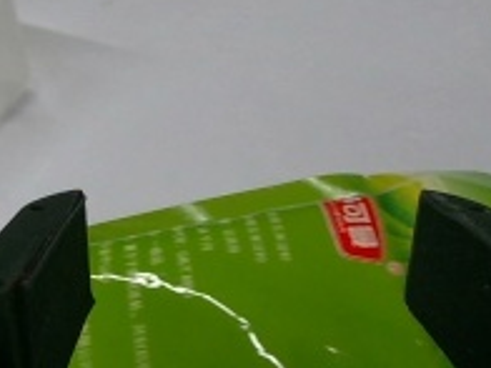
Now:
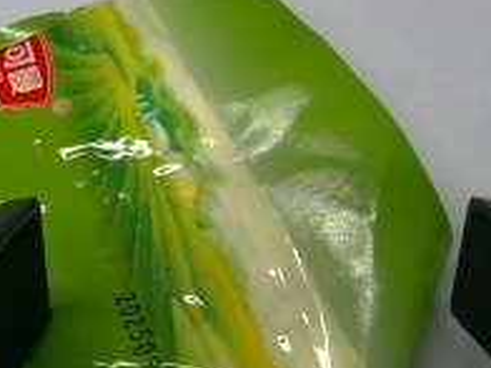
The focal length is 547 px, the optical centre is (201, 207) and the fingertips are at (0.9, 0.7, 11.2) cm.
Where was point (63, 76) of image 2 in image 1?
[393, 241]
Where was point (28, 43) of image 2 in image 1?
[362, 204]
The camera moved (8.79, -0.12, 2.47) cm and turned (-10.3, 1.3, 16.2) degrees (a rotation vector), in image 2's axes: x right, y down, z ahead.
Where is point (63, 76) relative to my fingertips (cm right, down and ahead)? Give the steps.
Match in image 1: (393, 241)
Lens distortion: small
Corrected for the turn = (393, 241) rotated by (10.3, -1.3, -16.2) degrees = (370, 90)
Shift in x = 370 - 63 = 307 px
Pixels from centre = 370 - 201 = 169 px
Depth = (focal length · move right - pixels from centre · move ahead) / shift = (547 · 8.79 - 169 · 2.47) / 307 = (4808.13 - 417.43) / 307 = 4390.7 / 307 = 14.3 cm
Right of the camera = (x - centre x) · depth / focal length = (63 - 201) · 14.3 / 547 = -3.6 cm
Down from the camera = (y - centre y) · depth / focal length = (76 - 207) · 14.3 / 547 = -3.4 cm
Offset = (right, down, depth) - fingertips = (-3.6, -3.4, 14.3) - (0.9, 0.7, 11.2) = (-4.5, -4.1, 3.1) cm
Is that point where the fingertips would close? no
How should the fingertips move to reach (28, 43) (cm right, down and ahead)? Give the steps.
Match in image 1: (362, 204)
Lens distortion: small
Corrected for the turn = (362, 204) rotated by (10.3, -1.3, -16.2) degrees = (331, 62)
Shift in x = 331 - 28 = 303 px
Pixels from centre = 331 - 201 = 130 px
Depth = (focal length · move right - pixels from centre · move ahead) / shift = (547 · 8.79 - 130 · 2.47) / 303 = (4808.13 - 321.1) / 303 = 4487.03 / 303 = 14.8 cm
Right of the camera = (x - centre x) · depth / focal length = (28 - 201) · 14.8 / 547 = -4.7 cm
Down from the camera = (y - centre y) · depth / focal length = (43 - 207) · 14.8 / 547 = -4.4 cm
Offset = (right, down, depth) - fingertips = (-4.7, -4.4, 14.8) - (0.9, 0.7, 11.2) = (-5.6, -5.1, 3.6) cm
Is that point where the fingertips would close? no
